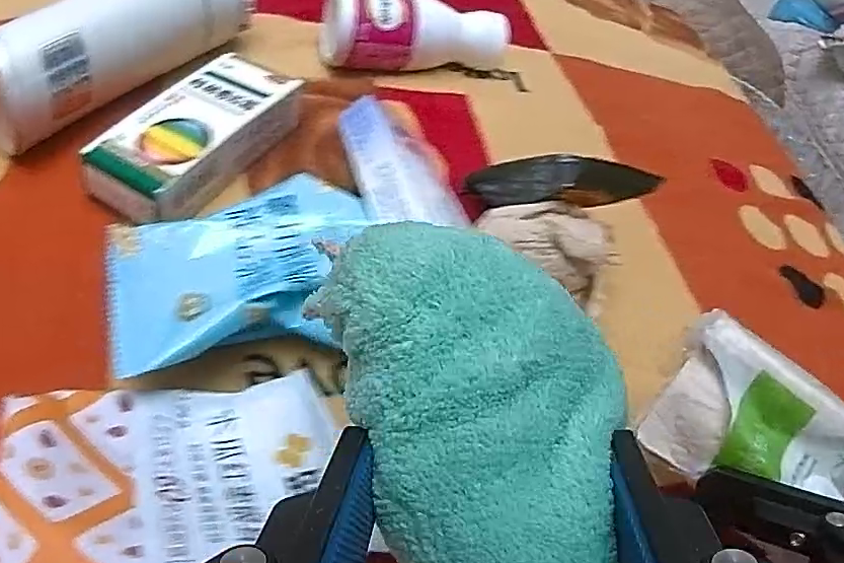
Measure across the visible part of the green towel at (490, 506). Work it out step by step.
True size ≈ 4.2 cm
Edges: (385, 540), (610, 469)
Apparent size = √((610 - 385)² + (540 - 469)²) = 236 px
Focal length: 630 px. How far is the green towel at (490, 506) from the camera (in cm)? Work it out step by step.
Distance from the camera = focal length · true size / apparent size = 630 · 4.2 / 236 = 11.2 cm
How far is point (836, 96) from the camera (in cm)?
106.2
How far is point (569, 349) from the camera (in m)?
0.118
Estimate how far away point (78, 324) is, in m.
0.199
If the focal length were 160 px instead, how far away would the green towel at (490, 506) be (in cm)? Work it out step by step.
Distance from the camera = focal length · true size / apparent size = 160 · 4.2 / 236 = 2.8 cm
